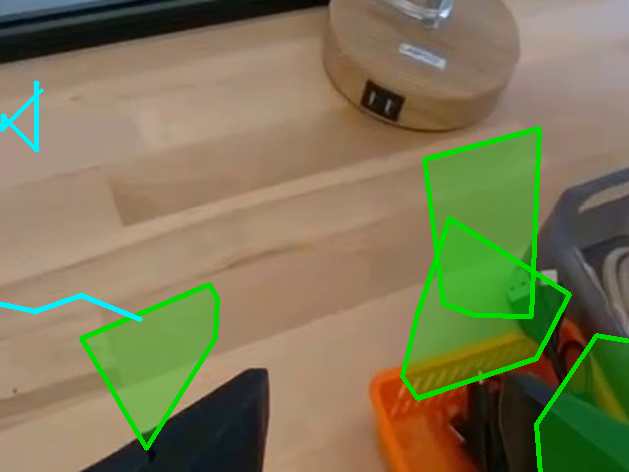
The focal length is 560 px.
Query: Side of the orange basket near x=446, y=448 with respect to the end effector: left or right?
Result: Right.
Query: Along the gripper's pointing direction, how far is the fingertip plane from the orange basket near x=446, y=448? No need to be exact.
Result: 0.16 m.
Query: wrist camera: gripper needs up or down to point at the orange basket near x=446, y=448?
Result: Down.
